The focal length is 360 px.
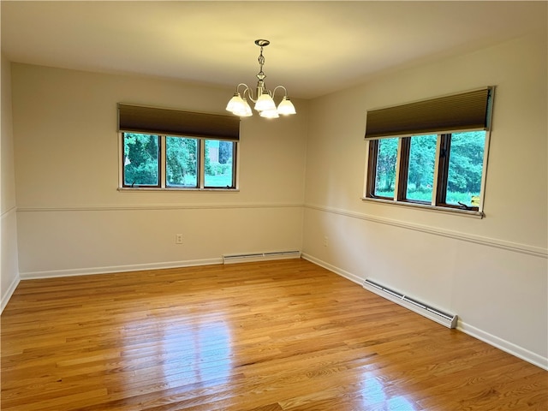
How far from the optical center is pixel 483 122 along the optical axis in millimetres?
2842

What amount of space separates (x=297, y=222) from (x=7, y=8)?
395cm

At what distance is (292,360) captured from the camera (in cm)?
251

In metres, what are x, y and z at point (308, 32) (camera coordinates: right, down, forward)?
(0.25, -1.24, 2.59)

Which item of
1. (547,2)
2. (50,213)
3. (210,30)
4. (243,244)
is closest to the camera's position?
(547,2)

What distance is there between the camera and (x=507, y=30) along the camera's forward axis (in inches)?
98.3

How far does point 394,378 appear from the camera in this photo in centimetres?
232

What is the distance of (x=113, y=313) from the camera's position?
3172 millimetres

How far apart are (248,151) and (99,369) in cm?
321

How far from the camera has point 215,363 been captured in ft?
7.95

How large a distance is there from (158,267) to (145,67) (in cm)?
236

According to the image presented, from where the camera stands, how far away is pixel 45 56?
135 inches

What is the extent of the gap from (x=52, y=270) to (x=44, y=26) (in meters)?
2.61

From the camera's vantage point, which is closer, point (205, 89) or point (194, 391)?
point (194, 391)

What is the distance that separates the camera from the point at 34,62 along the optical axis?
11.9 feet

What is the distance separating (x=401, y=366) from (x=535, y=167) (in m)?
1.68

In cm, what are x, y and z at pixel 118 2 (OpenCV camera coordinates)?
(-95, -125, 221)

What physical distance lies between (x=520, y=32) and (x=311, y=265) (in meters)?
3.42

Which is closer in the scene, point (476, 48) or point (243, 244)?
point (476, 48)

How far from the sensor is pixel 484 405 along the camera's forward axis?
82.0 inches

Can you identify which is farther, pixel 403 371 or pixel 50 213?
pixel 50 213

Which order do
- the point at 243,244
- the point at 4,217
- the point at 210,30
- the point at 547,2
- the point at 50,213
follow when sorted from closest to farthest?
the point at 547,2, the point at 210,30, the point at 4,217, the point at 50,213, the point at 243,244

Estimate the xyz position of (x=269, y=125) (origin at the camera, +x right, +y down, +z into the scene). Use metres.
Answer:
(-0.06, -1.10, 4.96)
